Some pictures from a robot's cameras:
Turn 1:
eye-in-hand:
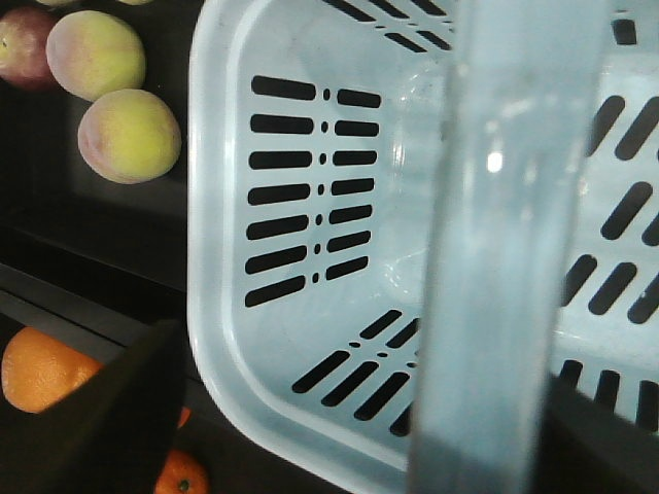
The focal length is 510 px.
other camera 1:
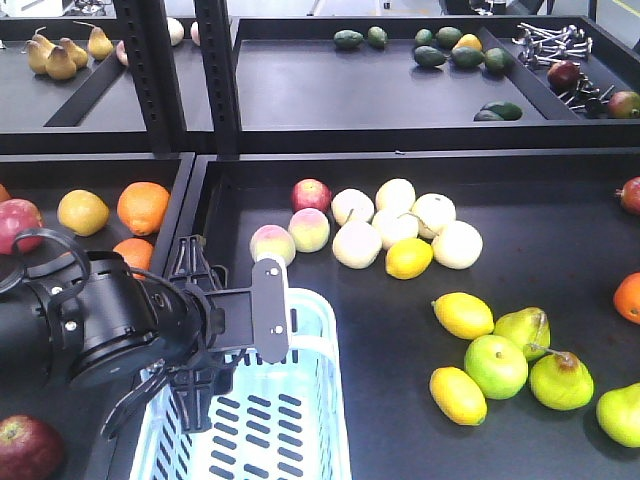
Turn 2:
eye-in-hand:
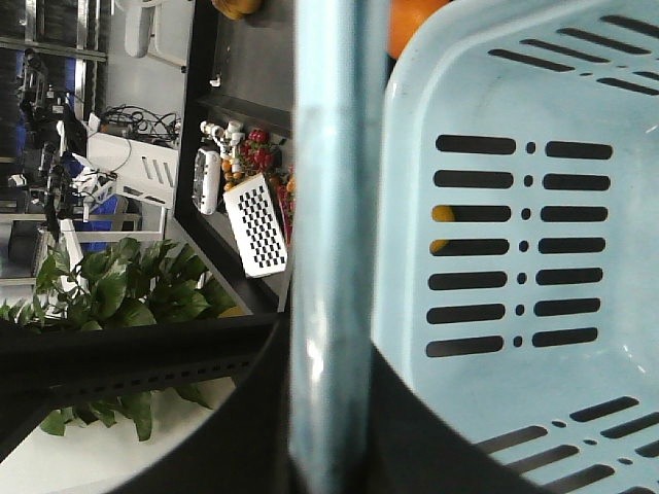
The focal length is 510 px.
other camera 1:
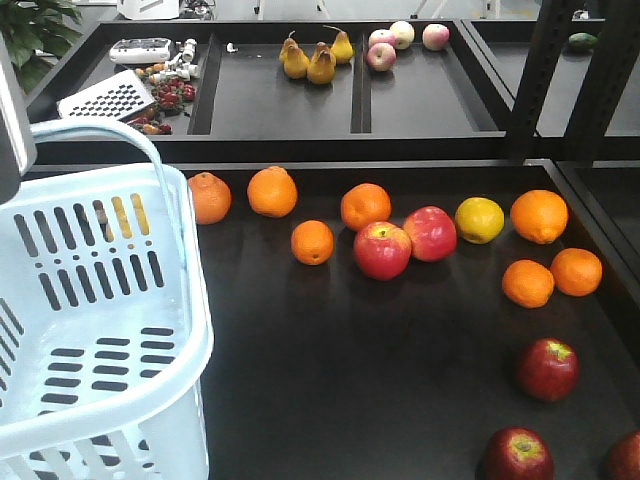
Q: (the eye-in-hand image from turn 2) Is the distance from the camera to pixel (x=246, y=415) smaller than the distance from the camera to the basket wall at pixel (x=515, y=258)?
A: Yes.
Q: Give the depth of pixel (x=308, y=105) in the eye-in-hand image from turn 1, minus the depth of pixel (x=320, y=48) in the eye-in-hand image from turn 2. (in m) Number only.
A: 0.184
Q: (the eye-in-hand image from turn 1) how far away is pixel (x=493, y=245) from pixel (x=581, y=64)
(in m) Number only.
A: 0.024
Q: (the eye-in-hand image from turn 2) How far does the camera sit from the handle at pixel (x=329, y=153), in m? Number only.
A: 0.071
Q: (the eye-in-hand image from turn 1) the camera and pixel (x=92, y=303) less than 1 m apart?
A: Yes.
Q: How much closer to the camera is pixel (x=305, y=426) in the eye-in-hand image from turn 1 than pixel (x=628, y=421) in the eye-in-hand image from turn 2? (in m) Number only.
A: 0.046
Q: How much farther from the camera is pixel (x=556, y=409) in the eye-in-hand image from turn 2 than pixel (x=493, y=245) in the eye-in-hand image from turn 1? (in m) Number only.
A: 0.202
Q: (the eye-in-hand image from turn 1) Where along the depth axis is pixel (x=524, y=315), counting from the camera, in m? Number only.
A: 0.065
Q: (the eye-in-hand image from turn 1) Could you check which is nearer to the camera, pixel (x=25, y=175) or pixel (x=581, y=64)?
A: pixel (x=581, y=64)
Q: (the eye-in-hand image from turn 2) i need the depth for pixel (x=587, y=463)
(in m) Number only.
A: 0.237
